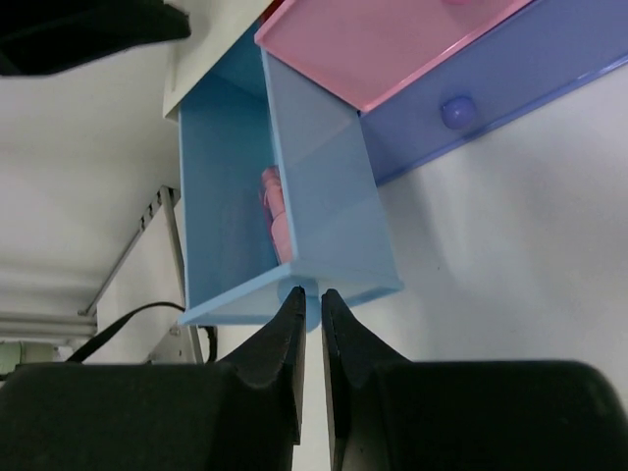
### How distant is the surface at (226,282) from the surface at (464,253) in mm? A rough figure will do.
approx. 148 millimetres

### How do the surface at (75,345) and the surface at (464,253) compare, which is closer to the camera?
the surface at (464,253)

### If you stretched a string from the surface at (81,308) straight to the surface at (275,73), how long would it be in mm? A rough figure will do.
approx. 822 millimetres

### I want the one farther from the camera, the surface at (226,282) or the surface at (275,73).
the surface at (226,282)

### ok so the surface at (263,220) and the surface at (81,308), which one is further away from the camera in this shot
the surface at (81,308)

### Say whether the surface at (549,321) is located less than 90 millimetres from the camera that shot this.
no

